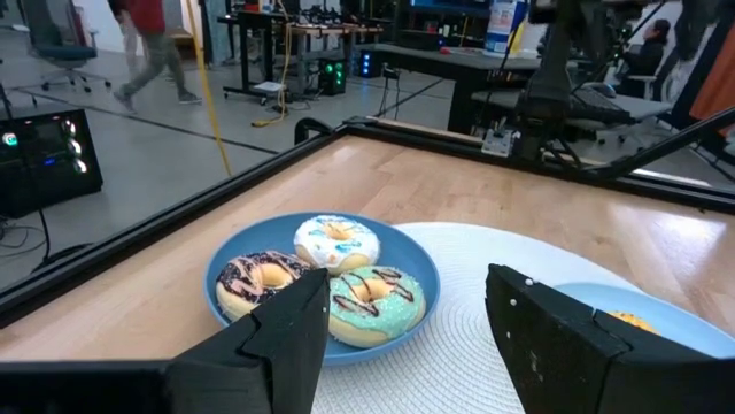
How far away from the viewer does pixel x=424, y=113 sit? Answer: 162.3 inches or so.
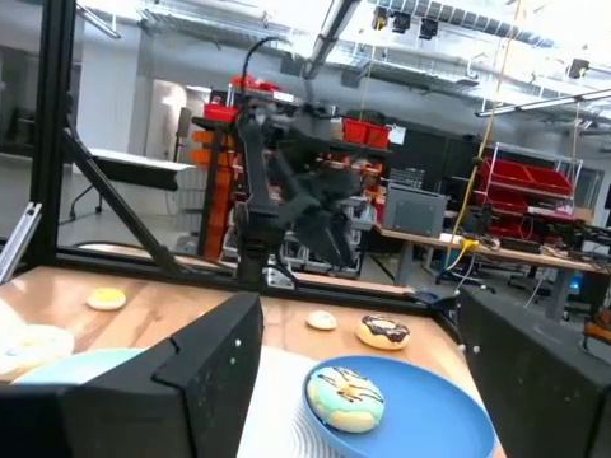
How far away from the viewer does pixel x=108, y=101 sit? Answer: 190.7 inches or so.
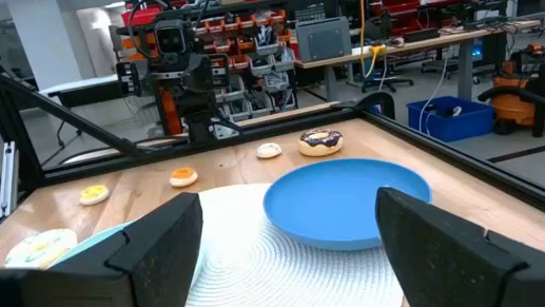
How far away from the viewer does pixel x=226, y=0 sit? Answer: 86.3 inches or so.
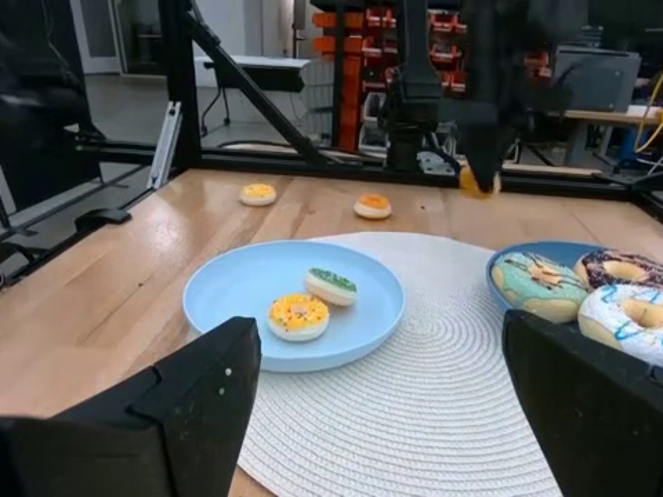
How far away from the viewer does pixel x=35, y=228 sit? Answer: 103.4 inches or so.
